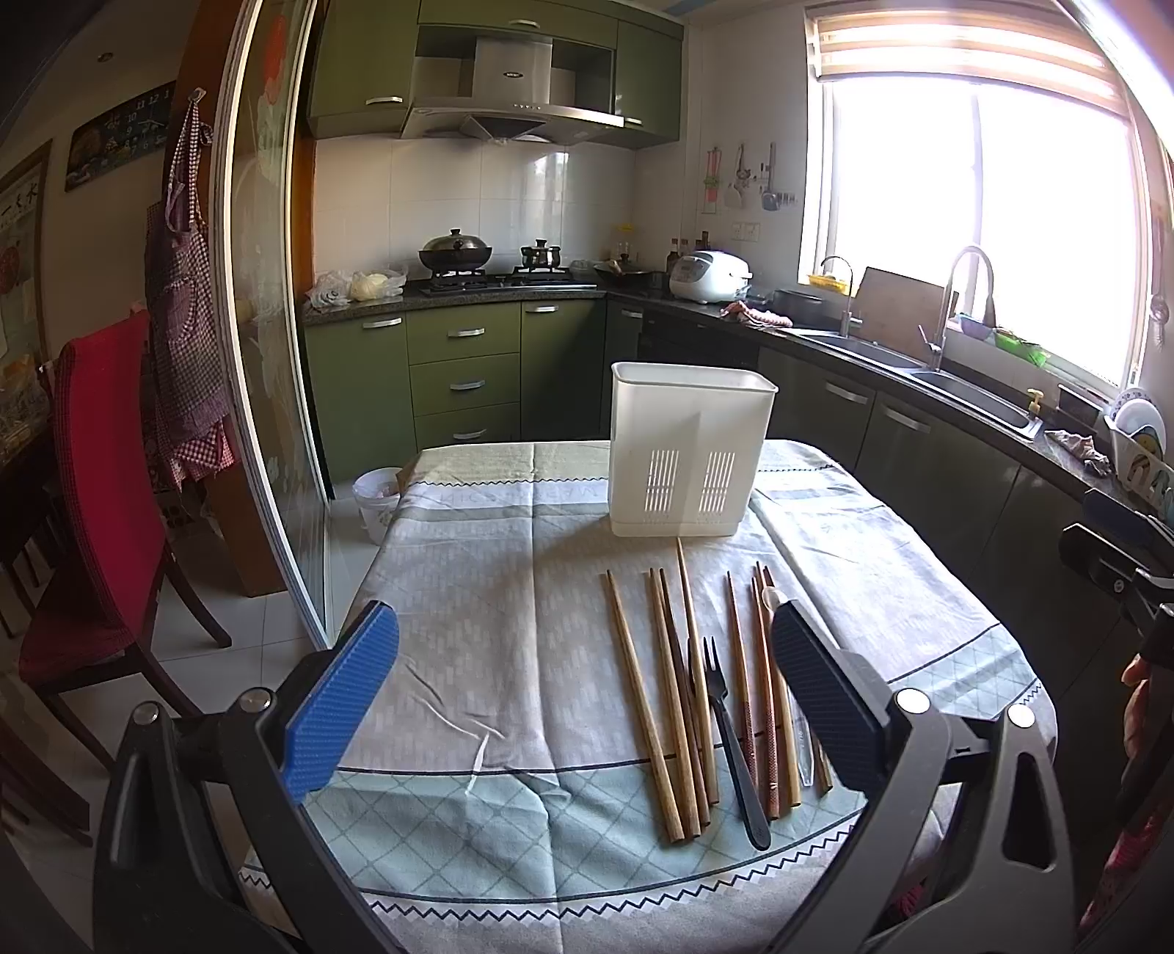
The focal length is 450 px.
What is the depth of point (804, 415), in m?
1.116
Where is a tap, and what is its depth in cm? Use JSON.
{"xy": [935, 343], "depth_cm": 102.4}
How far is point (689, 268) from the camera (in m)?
1.614
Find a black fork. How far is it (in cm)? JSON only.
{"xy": [715, 684], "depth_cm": 28.4}
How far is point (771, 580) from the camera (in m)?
0.384
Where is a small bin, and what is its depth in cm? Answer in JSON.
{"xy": [687, 428], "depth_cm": 37.9}
